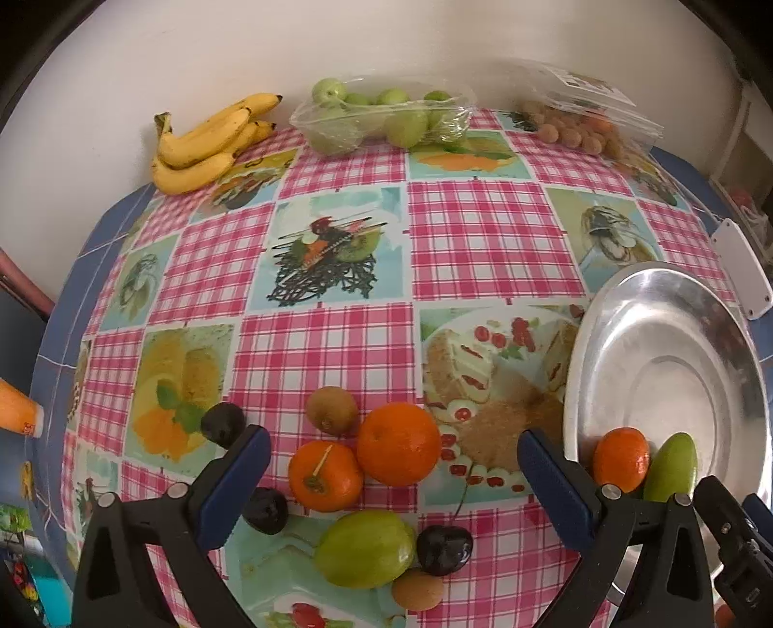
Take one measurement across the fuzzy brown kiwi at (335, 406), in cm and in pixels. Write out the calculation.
True size ≈ 2.5 cm
Edges: (323, 433), (343, 389)
Apparent size = √((343 - 323)² + (433 - 389)²) = 48 px
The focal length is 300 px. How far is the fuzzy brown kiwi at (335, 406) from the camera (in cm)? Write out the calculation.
Depth = focal length × true size / apparent size = 300 × 2.5 / 48 = 15.6 cm
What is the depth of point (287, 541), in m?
0.13
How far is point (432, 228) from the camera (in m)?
0.21
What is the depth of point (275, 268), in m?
0.21
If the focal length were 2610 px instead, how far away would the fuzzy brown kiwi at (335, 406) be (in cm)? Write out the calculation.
Depth = focal length × true size / apparent size = 2610 × 2.5 / 48 = 135.9 cm
